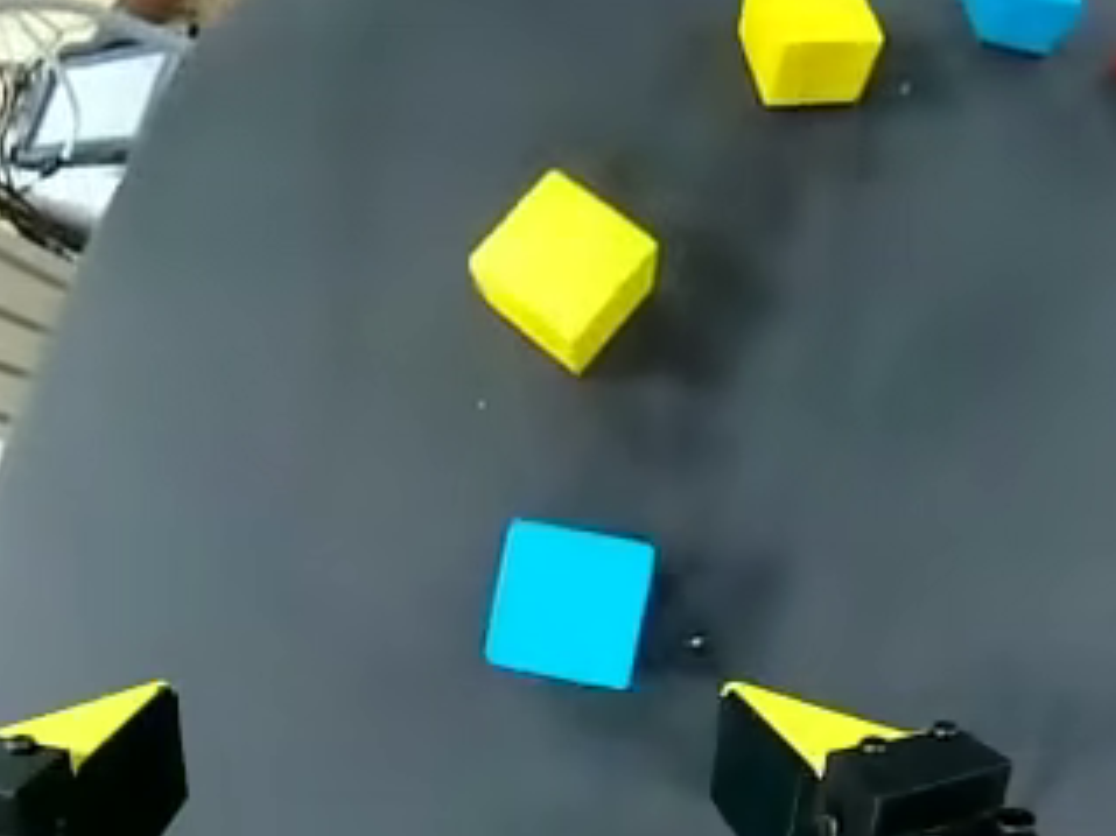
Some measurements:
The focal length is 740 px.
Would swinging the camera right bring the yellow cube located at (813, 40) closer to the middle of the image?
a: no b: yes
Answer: b
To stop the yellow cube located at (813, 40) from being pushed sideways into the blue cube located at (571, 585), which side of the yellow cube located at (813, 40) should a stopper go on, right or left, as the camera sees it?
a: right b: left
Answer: b
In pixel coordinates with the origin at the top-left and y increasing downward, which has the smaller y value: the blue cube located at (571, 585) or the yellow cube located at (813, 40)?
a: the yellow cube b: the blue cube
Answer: a
